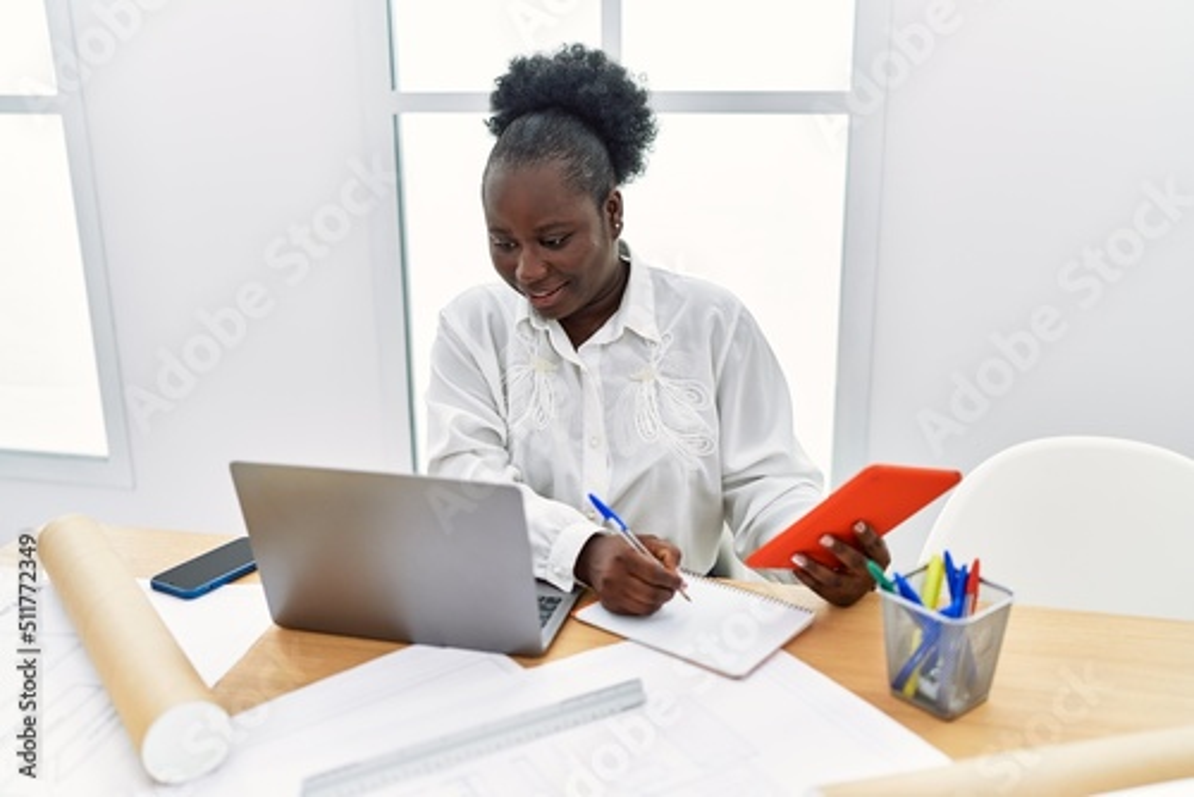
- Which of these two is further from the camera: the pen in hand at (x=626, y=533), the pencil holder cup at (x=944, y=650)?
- The pen in hand
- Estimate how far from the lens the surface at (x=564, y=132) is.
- 1.61 meters
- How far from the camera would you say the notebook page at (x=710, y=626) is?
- 1.33 meters
